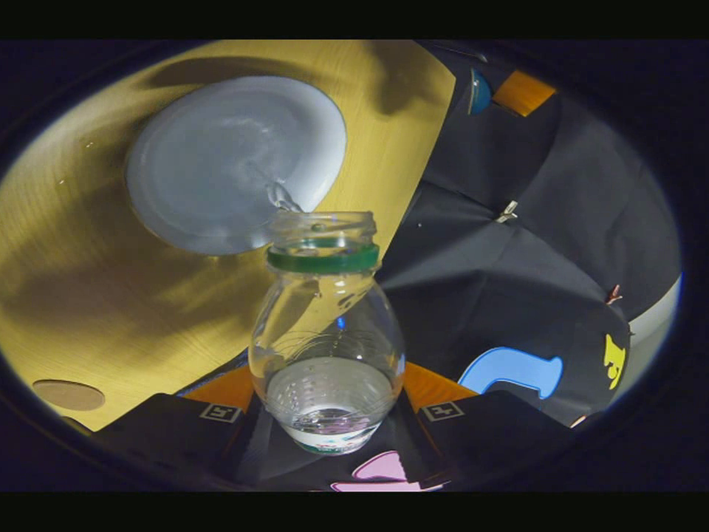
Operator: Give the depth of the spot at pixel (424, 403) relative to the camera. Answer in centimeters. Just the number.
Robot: 8.3
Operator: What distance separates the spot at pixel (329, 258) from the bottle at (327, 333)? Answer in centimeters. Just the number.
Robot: 2.9
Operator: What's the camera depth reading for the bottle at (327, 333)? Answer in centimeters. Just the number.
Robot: 8.1
